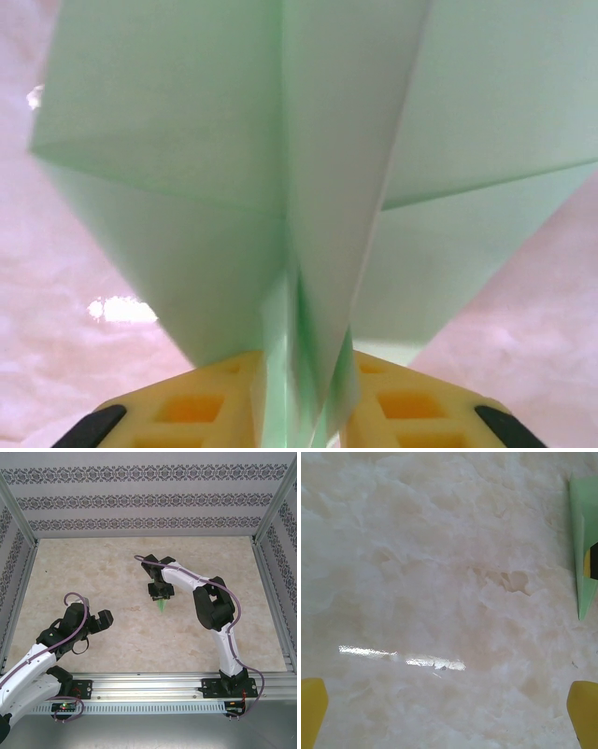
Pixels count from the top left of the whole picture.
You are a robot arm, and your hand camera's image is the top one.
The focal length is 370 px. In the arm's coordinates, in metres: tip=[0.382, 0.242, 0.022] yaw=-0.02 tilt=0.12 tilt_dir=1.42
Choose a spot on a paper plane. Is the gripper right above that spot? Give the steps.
Paper plane: at (336, 168)
Spot straight below the gripper: (301, 366)
Gap right in the image: about 0.009 m
Gap up in the image: about 0.049 m
Image right, in the arm's axes = (cos(yaw), sin(yaw)) = (cos(-0.02), sin(-0.02)) = (1.000, -0.020)
Image up, in the arm's axes = (-sin(yaw), cos(yaw)) = (0.020, 1.000)
Move = gap right * image right + gap up * image up = 0.009 * (1.000, -0.020) + 0.049 * (0.020, 1.000) = (0.010, 0.049) m
Goal = tip + move = (0.382, 0.242) + (0.010, 0.049) = (0.392, 0.291) m
Length of the move = sqrt(0.010^2 + 0.049^2) = 0.050 m
Lined up (within 0.02 m)? 0.050 >= 0.02, so no
